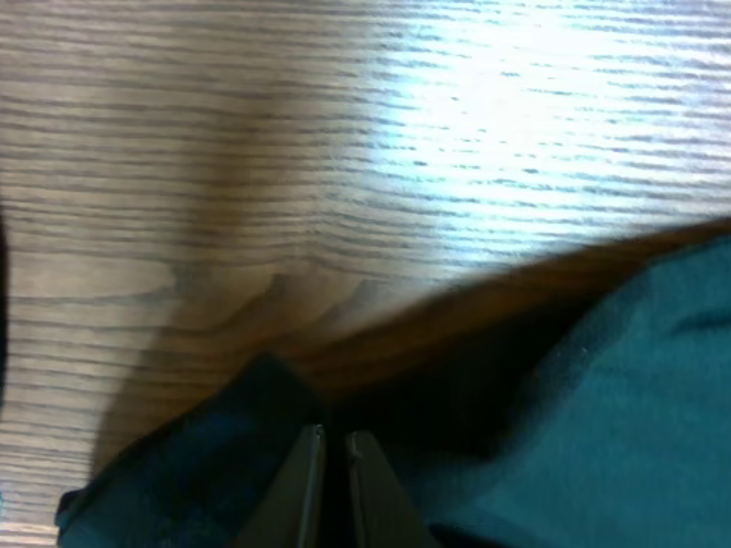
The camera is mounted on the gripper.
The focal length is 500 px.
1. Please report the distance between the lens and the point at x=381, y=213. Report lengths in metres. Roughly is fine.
Maybe 0.16 metres.
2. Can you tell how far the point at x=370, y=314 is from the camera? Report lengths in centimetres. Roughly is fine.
17 centimetres or so.
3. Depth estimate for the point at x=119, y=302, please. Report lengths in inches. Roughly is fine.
It's roughly 7 inches from the lens.
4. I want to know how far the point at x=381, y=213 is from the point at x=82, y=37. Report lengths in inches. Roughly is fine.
About 4 inches, straight-line.
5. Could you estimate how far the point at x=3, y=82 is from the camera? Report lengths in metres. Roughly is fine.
Approximately 0.15 metres.
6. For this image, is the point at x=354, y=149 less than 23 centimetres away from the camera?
yes
